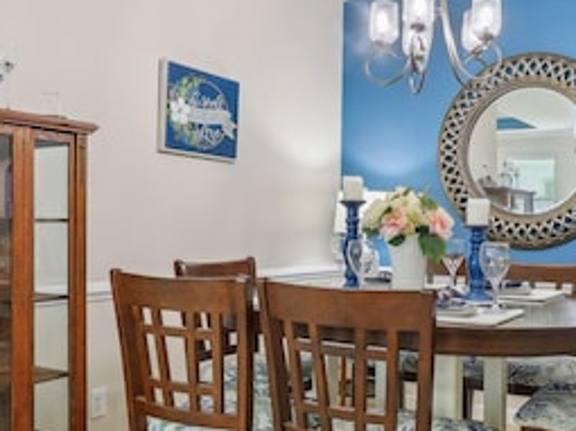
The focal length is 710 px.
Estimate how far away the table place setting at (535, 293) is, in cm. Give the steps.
Edges: (500, 289), (562, 295)
Real size: about 22.5 cm
Size in pixels = sqrt((562 - 500)^2 + (295 - 289)^2) = 62 px
Distance = focal length * real size / size in pixels = 710 * 22.5 / 62 = 257.7 cm
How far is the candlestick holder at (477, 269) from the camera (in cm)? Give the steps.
Edges: (479, 226), (479, 302)
Real size: about 25.0 cm
Size in pixels = 302 - 226 = 76 px
Distance = focal length * real size / size in pixels = 710 * 25.0 / 76 = 233.6 cm
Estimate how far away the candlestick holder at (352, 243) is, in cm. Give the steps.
Edges: (352, 199), (352, 288)
Real size: about 32.3 cm
Size in pixels = 288 - 199 = 89 px
Distance = focal length * real size / size in pixels = 710 * 32.3 / 89 = 257.7 cm
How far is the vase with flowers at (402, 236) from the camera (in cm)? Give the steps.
Edges: (407, 187), (407, 289)
Real size: about 32.3 cm
Size in pixels = 289 - 187 = 102 px
Distance = focal length * real size / size in pixels = 710 * 32.3 / 102 = 224.8 cm
